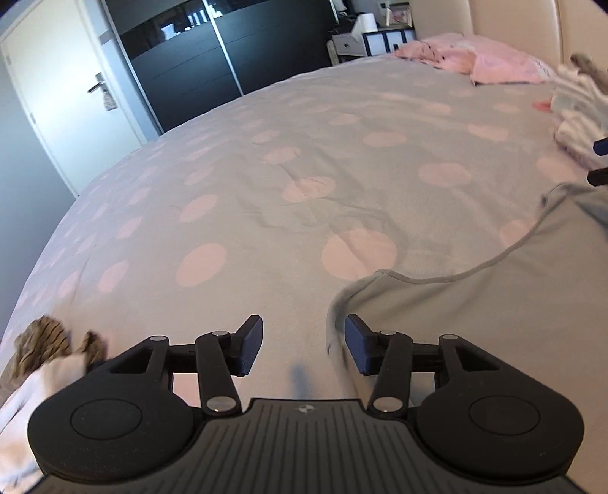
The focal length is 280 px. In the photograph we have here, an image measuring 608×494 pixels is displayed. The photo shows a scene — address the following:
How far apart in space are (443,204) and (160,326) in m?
0.33

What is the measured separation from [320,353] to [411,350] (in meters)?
0.12

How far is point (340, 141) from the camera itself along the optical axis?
0.45 metres

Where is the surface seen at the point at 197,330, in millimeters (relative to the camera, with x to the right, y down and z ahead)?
(-100, 73, 243)

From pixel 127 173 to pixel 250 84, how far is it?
141.2cm

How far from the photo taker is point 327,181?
1.216ft

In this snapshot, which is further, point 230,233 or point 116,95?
point 116,95

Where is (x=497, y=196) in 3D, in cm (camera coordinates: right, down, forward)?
(21.7, -6.3, 26.4)

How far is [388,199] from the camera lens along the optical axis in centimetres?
31.0

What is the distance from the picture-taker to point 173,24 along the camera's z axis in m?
1.36

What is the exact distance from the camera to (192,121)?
3.315ft

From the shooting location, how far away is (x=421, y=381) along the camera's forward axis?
0.514 feet

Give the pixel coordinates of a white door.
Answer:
(57,95)

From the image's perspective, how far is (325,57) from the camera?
1.78m

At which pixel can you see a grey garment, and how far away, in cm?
[475, 304], 19.0 cm

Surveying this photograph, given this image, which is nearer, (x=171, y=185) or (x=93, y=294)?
(x=93, y=294)

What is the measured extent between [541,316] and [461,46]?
0.99 metres

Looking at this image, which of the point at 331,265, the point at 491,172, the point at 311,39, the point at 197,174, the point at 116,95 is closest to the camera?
the point at 331,265

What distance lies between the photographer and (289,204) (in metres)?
0.35
